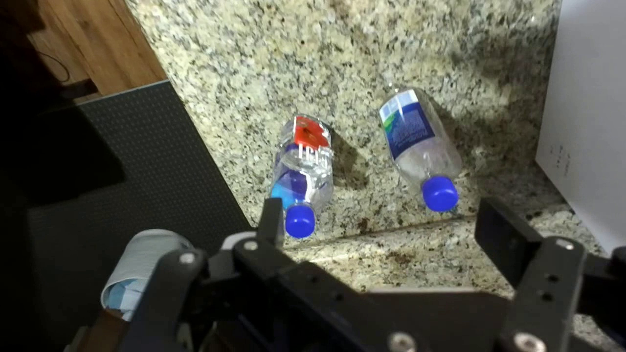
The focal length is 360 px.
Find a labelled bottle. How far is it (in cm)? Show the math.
Location: (424, 153)
Endpoints: (395, 165), (448, 136)
Span in the image = √((448 - 395)² + (165 - 136)²) = 60 px
True span ≈ 5.9 cm
Distance from the camera = focal length × true span / span in the image = 360 × 5.9 / 60 = 35.4 cm
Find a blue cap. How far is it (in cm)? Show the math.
Location: (440, 193)
Endpoints: (433, 177), (446, 210)
Span in the image = √((446 - 433)² + (210 - 177)²) = 35 px
True span ≈ 3.4 cm
Distance from the camera = focal length × true span / span in the image = 360 × 3.4 / 35 = 35.0 cm
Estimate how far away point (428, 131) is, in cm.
36.6
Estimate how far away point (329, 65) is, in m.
0.438
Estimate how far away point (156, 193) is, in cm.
169.9
